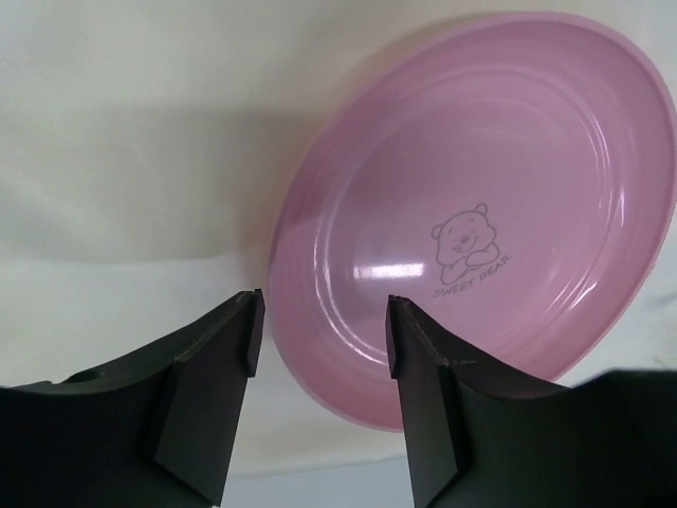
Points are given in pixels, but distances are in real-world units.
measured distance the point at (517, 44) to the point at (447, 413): 5.4 inches.
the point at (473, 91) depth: 6.1 inches.
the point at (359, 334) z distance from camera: 7.7 inches.
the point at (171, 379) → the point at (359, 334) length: 4.9 inches.
